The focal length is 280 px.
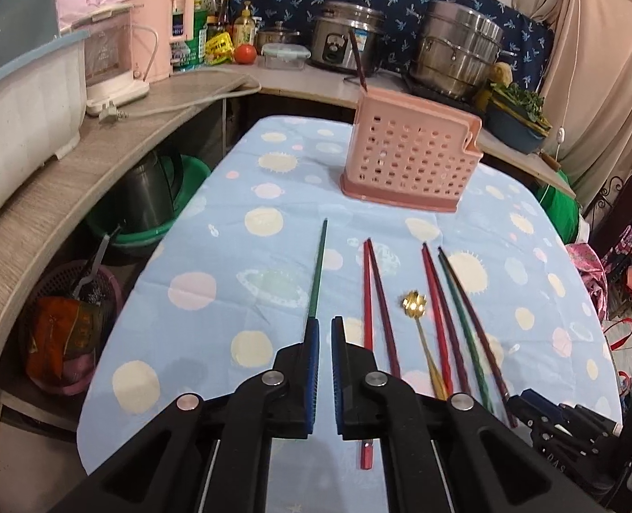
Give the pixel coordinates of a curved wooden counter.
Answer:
(54, 176)

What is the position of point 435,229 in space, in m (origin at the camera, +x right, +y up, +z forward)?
(0.165, 0.037, 0.356)

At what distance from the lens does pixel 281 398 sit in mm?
75

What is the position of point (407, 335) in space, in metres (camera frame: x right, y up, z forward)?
(0.088, -0.076, 0.249)

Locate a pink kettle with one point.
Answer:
(162,39)

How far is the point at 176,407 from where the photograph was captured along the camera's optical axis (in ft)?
0.207

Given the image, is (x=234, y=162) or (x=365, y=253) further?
(x=234, y=162)

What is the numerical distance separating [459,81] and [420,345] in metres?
0.826

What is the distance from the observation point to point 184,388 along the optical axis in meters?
0.188

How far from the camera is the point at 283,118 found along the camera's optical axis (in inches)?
21.82

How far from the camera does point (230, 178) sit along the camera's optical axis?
0.372 meters

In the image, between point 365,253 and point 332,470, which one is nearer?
point 332,470

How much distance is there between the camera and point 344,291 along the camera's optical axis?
27.3 cm

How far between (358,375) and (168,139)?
0.704 meters

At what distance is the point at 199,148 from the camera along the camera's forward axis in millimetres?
690

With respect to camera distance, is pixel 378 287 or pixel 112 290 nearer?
pixel 378 287

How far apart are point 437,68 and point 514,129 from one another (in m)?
0.305

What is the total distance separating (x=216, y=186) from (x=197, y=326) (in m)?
0.207

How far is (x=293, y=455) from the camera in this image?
0.550ft
